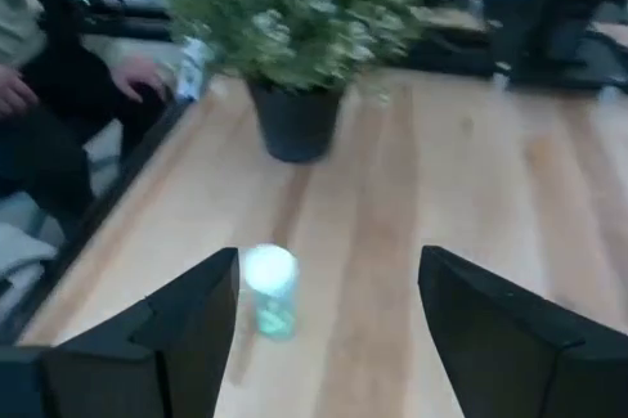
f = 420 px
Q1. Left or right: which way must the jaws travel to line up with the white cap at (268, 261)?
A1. left

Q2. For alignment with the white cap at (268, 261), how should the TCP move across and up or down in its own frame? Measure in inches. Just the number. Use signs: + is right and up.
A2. -0.9, -2.1

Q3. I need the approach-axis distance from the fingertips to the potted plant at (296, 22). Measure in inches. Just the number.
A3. 6.4

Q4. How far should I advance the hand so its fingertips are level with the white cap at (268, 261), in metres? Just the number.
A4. 0.098

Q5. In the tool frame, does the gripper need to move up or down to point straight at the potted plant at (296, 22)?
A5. up

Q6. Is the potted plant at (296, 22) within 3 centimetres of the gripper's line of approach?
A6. No

